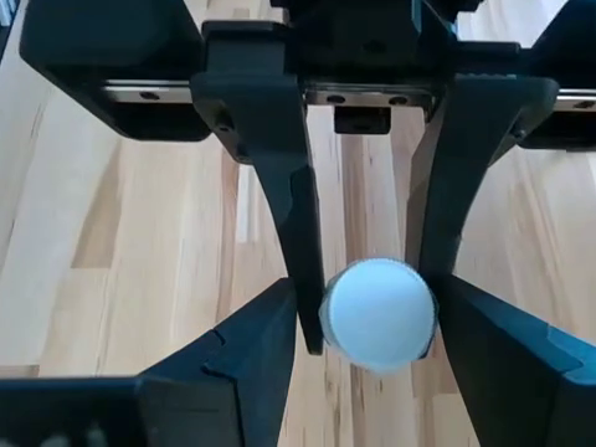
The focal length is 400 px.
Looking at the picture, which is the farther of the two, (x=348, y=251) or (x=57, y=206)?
(x=57, y=206)

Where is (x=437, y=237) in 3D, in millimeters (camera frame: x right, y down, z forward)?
(40, 4, 112)

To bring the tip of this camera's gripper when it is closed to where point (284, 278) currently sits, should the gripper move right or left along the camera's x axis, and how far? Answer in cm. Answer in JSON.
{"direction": "left", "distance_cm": 2.4}

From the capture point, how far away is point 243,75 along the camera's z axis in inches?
4.23

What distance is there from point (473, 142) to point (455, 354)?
0.056m

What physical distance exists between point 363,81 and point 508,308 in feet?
0.248

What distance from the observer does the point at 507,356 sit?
0.069 m

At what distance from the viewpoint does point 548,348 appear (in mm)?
63

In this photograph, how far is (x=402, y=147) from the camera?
344mm

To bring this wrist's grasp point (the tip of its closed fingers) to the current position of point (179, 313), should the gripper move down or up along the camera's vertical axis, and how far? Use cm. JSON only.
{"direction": "down", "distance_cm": 4.8}

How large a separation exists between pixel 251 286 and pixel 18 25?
1.120ft

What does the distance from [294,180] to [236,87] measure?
2.9 cm

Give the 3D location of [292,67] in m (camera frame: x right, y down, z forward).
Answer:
(-0.001, -0.043, 0.112)

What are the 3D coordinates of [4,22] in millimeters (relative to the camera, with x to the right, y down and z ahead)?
(-276, -189, 405)

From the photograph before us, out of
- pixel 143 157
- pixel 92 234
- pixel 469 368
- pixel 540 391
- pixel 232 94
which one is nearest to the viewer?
pixel 540 391

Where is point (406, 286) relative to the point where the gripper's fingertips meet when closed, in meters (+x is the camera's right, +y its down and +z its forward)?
(0.004, -0.004, -0.019)

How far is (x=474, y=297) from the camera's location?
87mm

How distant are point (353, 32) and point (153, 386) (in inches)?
4.09

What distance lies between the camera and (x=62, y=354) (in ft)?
0.984

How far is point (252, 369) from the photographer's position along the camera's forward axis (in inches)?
2.57

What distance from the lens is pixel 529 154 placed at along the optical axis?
0.336 m

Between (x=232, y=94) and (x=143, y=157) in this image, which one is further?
(x=143, y=157)

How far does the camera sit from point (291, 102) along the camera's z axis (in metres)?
0.107

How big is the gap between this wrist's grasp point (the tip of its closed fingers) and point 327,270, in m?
0.205

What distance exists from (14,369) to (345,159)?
0.289 meters

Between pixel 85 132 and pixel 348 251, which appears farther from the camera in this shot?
pixel 85 132

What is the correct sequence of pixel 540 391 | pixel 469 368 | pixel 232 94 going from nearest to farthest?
1. pixel 540 391
2. pixel 469 368
3. pixel 232 94
